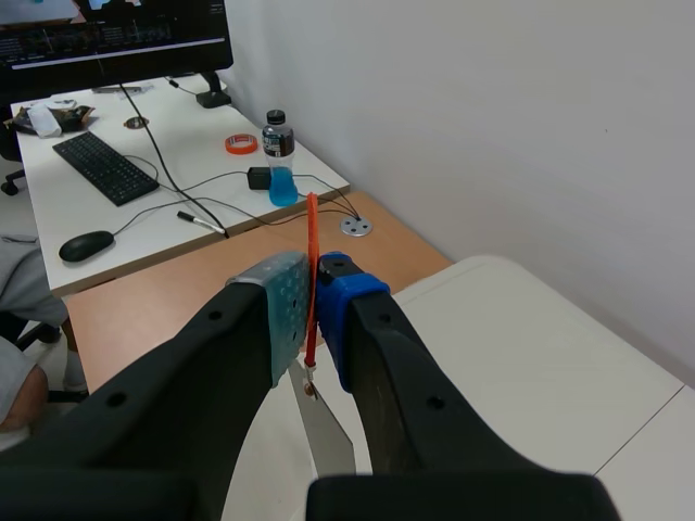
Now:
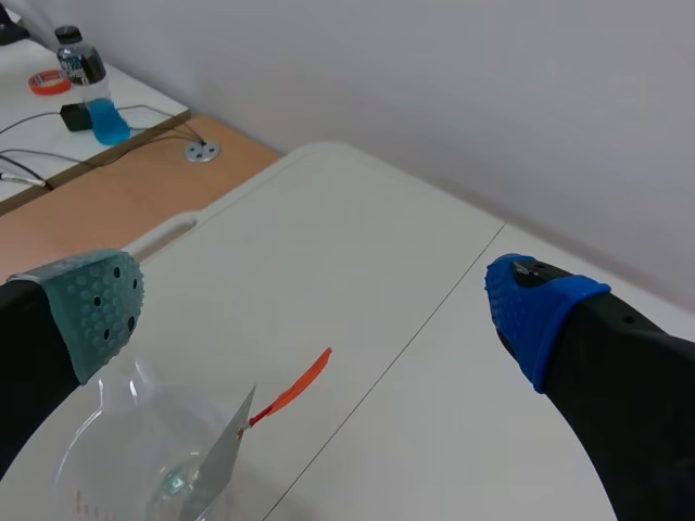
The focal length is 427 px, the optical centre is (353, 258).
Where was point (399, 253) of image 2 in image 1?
[564, 390]
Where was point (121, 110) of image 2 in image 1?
[294, 177]
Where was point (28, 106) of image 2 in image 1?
[221, 162]
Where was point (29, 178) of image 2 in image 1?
[214, 225]
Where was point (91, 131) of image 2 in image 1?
[267, 192]
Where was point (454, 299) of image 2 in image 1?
[623, 456]
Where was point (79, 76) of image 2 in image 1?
[275, 150]
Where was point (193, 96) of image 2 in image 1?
[355, 173]
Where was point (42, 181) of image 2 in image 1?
[223, 229]
